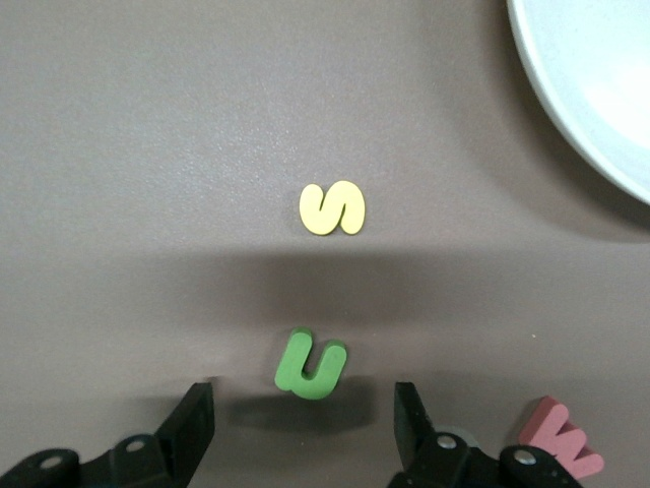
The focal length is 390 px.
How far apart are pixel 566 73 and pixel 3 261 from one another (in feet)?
0.745

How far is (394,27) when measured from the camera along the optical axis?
15.1cm

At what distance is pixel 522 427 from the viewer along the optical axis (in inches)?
6.60

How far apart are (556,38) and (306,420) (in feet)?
0.592

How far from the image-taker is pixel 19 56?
14.3cm

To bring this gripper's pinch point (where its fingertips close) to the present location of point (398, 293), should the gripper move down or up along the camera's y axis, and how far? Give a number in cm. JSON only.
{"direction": "up", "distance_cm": 4.4}

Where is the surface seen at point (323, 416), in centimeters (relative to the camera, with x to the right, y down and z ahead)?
(-0.2, 6.9, 16.1)

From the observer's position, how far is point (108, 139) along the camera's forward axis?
0.148 metres

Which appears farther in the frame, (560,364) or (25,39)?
(560,364)

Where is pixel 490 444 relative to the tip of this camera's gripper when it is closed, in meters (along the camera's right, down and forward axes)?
(0.080, 0.022, 0.003)

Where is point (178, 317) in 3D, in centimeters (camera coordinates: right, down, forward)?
(-5.9, 2.7, 15.4)

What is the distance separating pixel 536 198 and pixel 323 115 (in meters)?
0.093

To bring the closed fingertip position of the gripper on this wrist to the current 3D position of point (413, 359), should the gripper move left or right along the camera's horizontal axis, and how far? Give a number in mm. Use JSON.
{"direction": "right", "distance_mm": 46}

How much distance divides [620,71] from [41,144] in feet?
0.742

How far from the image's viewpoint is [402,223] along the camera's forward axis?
158 mm

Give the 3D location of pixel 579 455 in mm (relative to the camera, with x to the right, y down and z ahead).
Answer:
(106, 88, 165)

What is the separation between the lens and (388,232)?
0.516 feet

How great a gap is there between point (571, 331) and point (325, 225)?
0.377 ft

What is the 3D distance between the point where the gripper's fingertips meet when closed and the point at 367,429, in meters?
0.030

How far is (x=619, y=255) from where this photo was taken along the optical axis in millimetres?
165

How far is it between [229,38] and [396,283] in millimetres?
114

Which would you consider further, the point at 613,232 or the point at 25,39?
the point at 613,232

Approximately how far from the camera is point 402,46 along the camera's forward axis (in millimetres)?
152

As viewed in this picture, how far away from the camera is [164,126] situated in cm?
14.9
